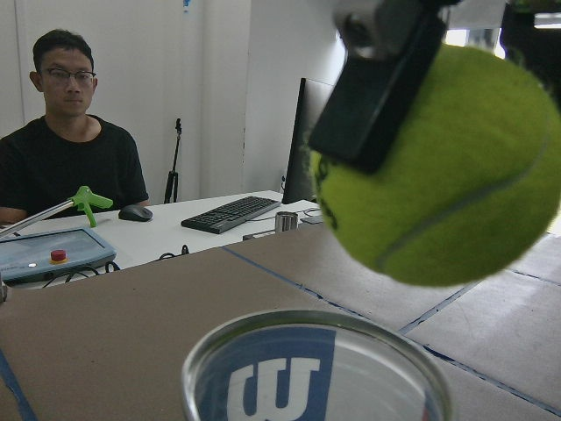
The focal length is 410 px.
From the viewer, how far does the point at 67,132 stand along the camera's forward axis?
1266mm

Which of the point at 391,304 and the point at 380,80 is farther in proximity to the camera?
the point at 391,304

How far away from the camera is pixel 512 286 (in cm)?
73.4

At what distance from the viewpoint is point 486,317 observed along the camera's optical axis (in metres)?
0.610

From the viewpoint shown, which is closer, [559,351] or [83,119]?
[559,351]

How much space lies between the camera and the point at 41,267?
2.734 ft

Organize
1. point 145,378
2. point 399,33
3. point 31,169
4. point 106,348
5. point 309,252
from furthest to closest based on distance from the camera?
point 31,169 > point 309,252 > point 106,348 > point 145,378 > point 399,33

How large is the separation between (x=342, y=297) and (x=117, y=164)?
1027 millimetres

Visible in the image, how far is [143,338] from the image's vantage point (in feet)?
1.627

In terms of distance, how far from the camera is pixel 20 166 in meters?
1.202

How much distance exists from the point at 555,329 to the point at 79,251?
3.039ft

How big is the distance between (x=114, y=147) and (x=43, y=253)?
56.1 centimetres

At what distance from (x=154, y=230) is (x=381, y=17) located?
1112mm

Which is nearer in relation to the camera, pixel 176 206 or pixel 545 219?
pixel 545 219

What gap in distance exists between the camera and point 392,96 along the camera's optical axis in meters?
0.151

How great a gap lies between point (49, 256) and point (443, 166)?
93.6cm

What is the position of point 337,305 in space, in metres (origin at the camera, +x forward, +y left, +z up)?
(0.615, -0.086, -0.140)

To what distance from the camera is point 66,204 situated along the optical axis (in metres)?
1.082

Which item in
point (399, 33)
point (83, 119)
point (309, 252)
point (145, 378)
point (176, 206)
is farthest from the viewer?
point (176, 206)

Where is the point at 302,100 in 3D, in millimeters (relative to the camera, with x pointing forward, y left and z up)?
(1018, -55, 281)

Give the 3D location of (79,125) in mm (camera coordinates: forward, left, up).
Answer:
(1282, 634, 274)

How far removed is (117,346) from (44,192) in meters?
0.950

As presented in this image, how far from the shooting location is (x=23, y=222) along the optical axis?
97.4 centimetres
